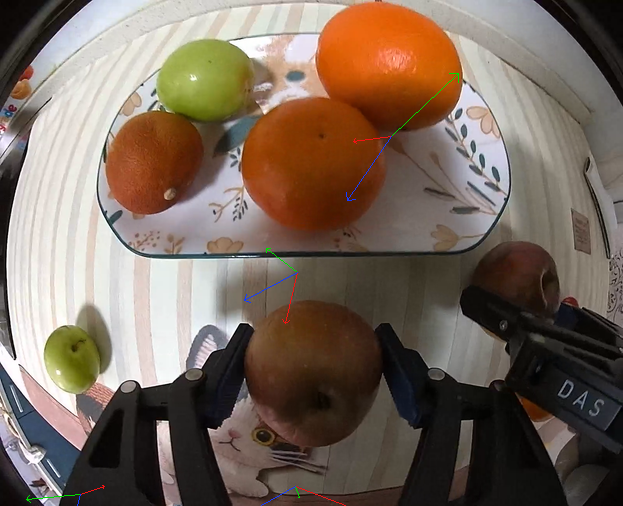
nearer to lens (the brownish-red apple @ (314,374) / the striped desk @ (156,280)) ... the brownish-red apple
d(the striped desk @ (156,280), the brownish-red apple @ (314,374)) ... 11.8 cm
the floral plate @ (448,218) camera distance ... 12.0 cm
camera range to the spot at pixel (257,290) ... 13.1 cm
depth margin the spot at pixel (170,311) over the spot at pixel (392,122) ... 3.6 cm
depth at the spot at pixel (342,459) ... 13.0 cm
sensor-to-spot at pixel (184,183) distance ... 9.5 cm
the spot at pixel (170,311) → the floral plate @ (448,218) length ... 17.7 cm
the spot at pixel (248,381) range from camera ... 8.3 cm
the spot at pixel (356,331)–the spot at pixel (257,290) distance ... 6.5 cm
